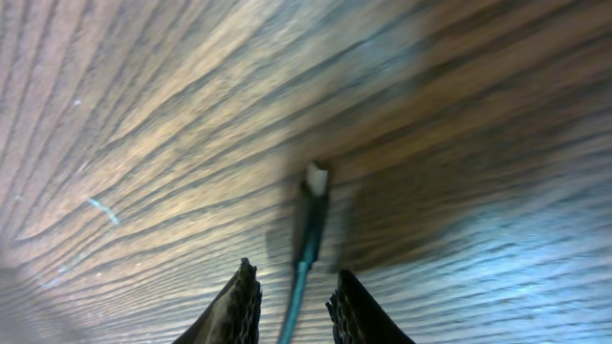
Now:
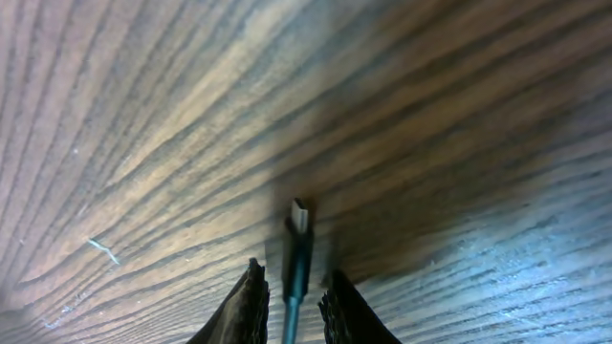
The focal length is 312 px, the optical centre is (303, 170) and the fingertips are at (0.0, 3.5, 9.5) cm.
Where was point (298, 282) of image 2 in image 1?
[309, 248]
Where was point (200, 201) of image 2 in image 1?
[209, 160]
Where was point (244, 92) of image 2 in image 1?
[266, 40]
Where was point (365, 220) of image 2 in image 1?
[386, 185]
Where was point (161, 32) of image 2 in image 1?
out of view
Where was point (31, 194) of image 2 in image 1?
[28, 148]
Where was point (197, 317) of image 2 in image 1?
[197, 282]
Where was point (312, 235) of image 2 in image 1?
[327, 200]
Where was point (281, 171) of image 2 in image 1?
[299, 130]
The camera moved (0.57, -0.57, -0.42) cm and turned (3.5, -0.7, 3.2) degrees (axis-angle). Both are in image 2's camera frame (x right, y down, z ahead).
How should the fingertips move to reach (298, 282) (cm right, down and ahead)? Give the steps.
In image 1: (309, 248)
Lens distortion: small
Without the rotation = (309, 248) rotated by (-3.5, 0.7, -3.2) degrees = (318, 268)
Shift in x = 318 - 298 = 20 px
Pixels from centre = 318 - 303 = 15 px
Depth = (focal length * move right - pixels from centre * move ahead) / shift = (312 * 0.57 - 15 * (-0.42)) / 20 = (177.84 - (-6.3)) / 20 = 184.14 / 20 = 9.2 cm
Right of the camera = (x - centre x) * depth / focal length = (298 - 303) * 9.2 / 312 = -0.1 cm
Down from the camera = (y - centre y) * depth / focal length = (282 - 170) * 9.2 / 312 = 3.3 cm
From the fingertips = (right, down, depth) - fingertips = (-0.1, 3.3, 9.2) - (0.0, 3.5, 9.5) = (-0.1, -0.2, -0.3) cm
Is that point where the fingertips would close? yes
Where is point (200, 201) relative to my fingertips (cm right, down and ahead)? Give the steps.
In image 1: (209, 160)
Lens distortion: small
Without the rotation = (209, 160) rotated by (-3.5, 0.7, -3.2) degrees = (213, 184)
Shift in y = 184 - 201 = -17 px
Pixels from centre = 184 - 170 = 14 px
Depth = (focal length * move down - pixels from centre * move ahead) / shift = (312 * (-0.57) - 14 * (-0.42)) / (-17) = (-177.84 - (-5.88)) / (-17) = -171.96 / (-17) = 10.1 cm
Right of the camera = (x - centre x) * depth / focal length = (200 - 303) * 10.1 / 312 = -3.3 cm
Down from the camera = (y - centre y) * depth / focal length = (201 - 170) * 10.1 / 312 = 1.0 cm
From the fingertips = (right, down, depth) - fingertips = (-3.3, 1.0, 10.1) - (0.0, 3.5, 9.5) = (-3.3, -2.5, 0.6) cm
Is that point where the fingertips would close? no
